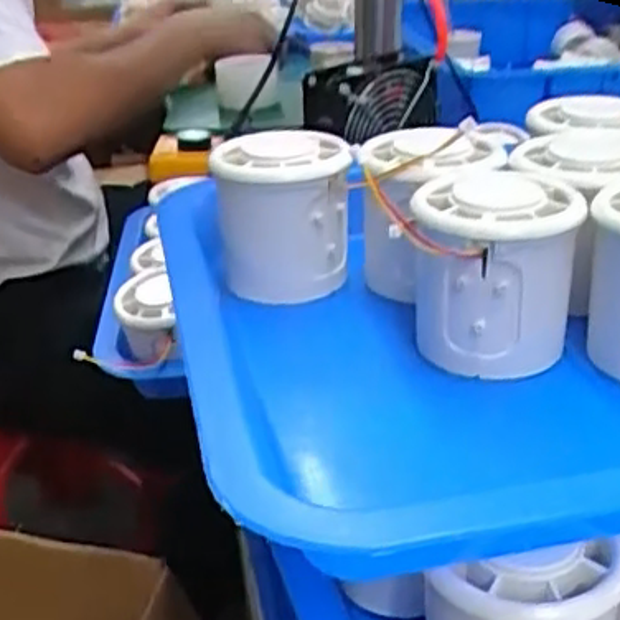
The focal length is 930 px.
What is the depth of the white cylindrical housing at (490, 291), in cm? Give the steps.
Endpoints: (498, 170), (498, 379)
True size ≈ 7.4 cm
Apparent size = 379 - 170 = 209 px
Distance = focal length * true size / apparent size = 930 * 7.4 / 209 = 32.9 cm
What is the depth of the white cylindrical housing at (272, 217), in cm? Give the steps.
Endpoints: (280, 130), (280, 304)
True size ≈ 7.3 cm
Apparent size = 304 - 130 = 174 px
Distance = focal length * true size / apparent size = 930 * 7.3 / 174 = 39.0 cm
